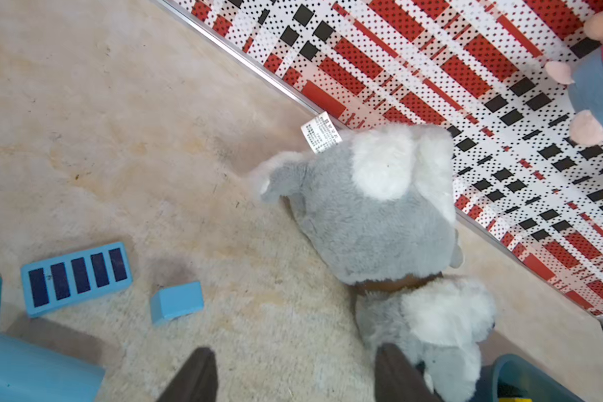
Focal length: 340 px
The lateral shift required before the jaws line up with the grey plush dog at (376, 204) is 6.7 centimeters right.
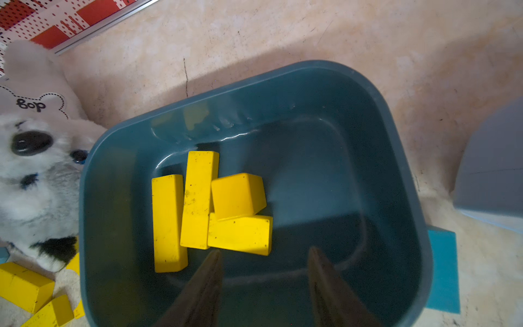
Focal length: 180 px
The lateral shift required before the jaws line up with the bin at (397, 142) is 7.7 centimeters right.
